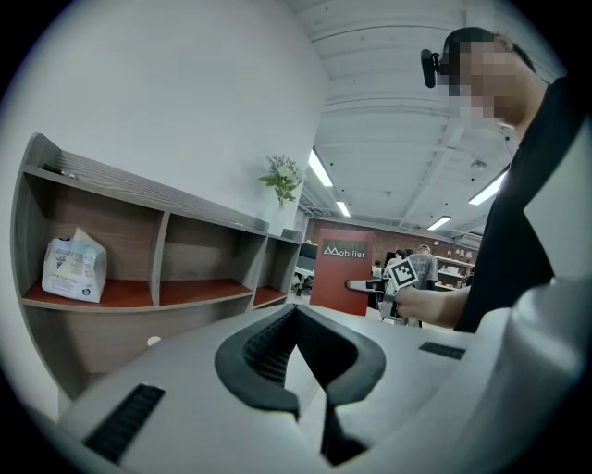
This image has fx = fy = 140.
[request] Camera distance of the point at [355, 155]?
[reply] Its depth is about 85.9 in.
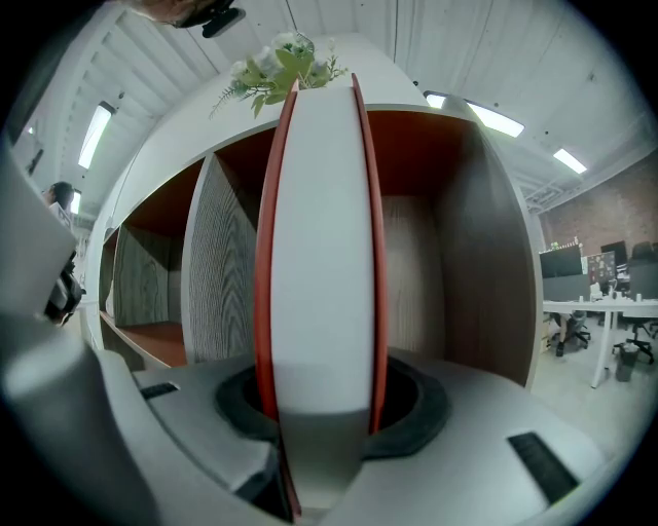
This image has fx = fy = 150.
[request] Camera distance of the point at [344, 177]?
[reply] Its depth is about 2.5 in.
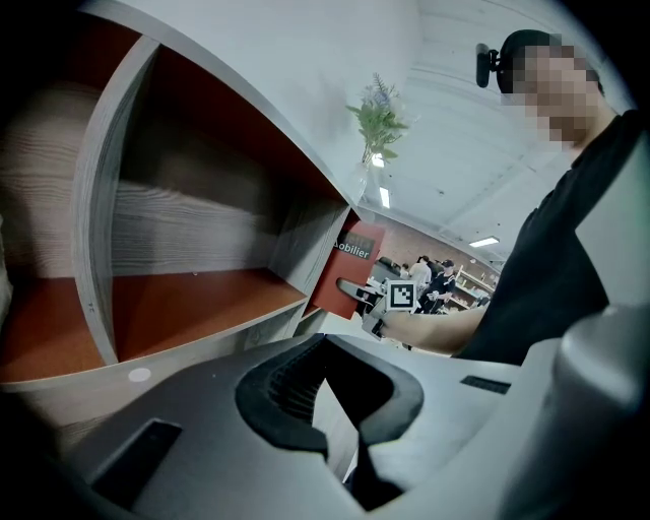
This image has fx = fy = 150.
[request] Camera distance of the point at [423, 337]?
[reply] Its depth is about 12.1 in.
